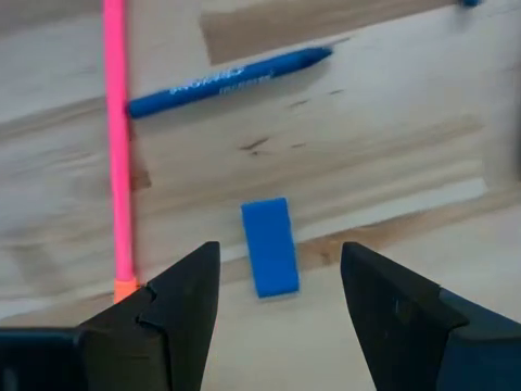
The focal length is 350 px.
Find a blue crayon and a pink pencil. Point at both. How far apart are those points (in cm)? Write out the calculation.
Blue crayon: at (229, 79), depth ≈ 14.7 cm
Pink pencil: at (117, 152), depth ≈ 15.3 cm
Difference across the image ≈ 5.7 cm
Depth difference = 15.3 − 14.7 = 0.6 cm
Total distance = √(difference across the image² + depth difference²) = √(5.7² + 0.6²) = 5.7 cm
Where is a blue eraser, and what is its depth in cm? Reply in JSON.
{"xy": [269, 247], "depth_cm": 16.4}
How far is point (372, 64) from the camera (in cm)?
15.2
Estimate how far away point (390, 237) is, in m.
0.172
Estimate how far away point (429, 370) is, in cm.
6.4
